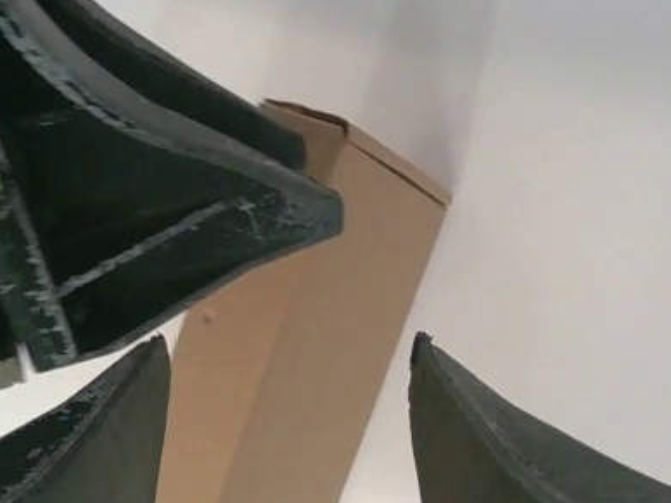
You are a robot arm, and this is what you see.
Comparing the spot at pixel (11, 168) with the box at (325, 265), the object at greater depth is the box at (325, 265).
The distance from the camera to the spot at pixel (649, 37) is 340 millimetres.
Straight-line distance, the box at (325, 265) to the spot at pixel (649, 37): 197 millimetres.
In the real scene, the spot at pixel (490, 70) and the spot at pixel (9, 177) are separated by 260 millimetres, point to point.
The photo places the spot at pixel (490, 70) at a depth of 352 millimetres.
